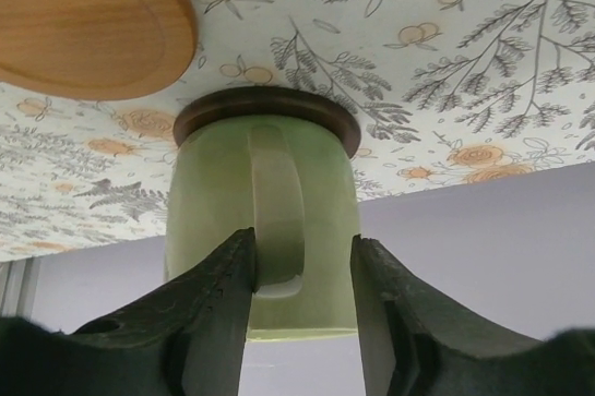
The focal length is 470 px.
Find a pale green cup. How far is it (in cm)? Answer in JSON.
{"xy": [263, 169], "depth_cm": 16.3}
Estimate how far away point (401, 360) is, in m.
0.07
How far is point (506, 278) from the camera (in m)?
0.33
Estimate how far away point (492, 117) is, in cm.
22.1
